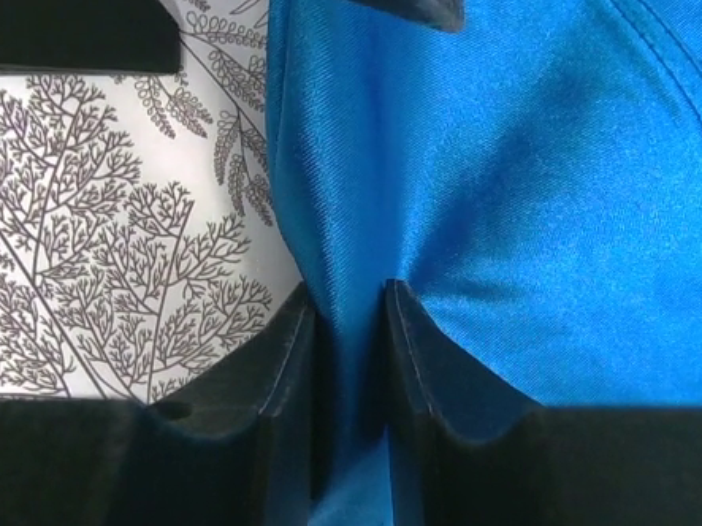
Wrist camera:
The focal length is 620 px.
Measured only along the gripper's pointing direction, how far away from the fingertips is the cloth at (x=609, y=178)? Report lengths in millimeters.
~22 mm
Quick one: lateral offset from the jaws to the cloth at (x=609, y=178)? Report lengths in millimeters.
right: 62 mm
